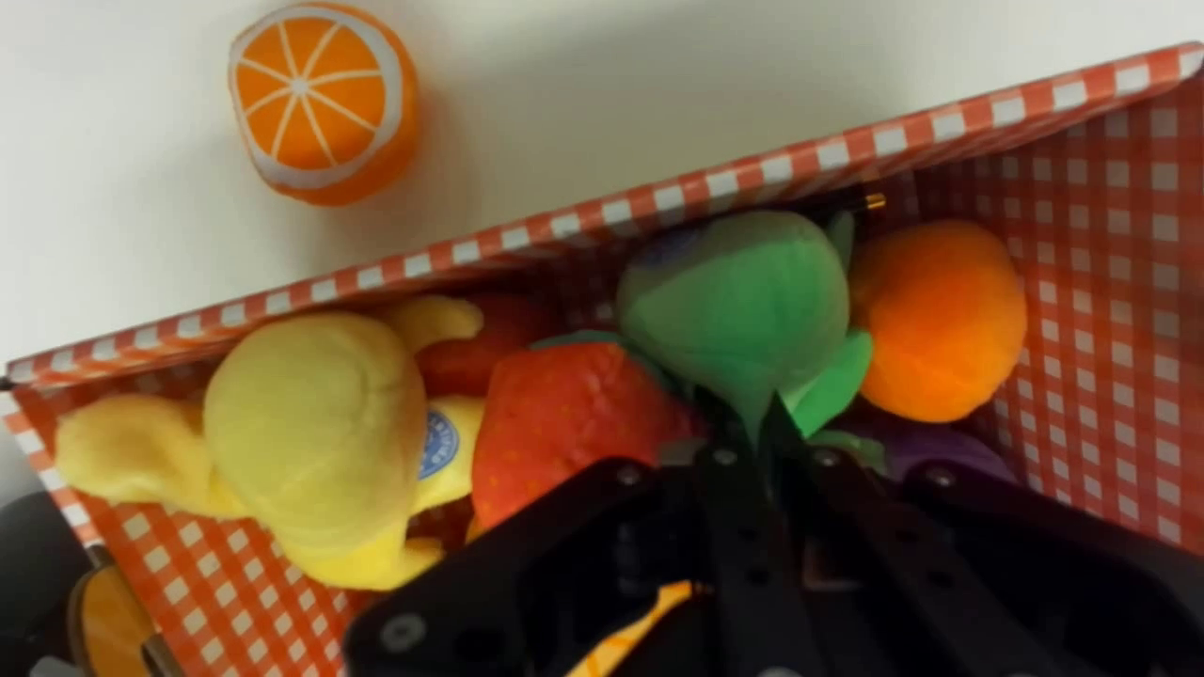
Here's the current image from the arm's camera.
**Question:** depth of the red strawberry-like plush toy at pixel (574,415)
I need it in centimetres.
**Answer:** The depth is 15.6 cm.

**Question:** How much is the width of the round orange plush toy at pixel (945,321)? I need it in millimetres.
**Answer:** My estimate is 42 mm.

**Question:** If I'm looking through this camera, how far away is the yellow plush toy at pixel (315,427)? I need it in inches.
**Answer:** Depth: 5.7 in.

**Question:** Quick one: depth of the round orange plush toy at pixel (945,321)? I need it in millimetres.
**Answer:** Depth: 177 mm.

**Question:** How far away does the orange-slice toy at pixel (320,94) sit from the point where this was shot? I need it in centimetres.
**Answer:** The camera is 18.4 cm from the orange-slice toy at pixel (320,94).

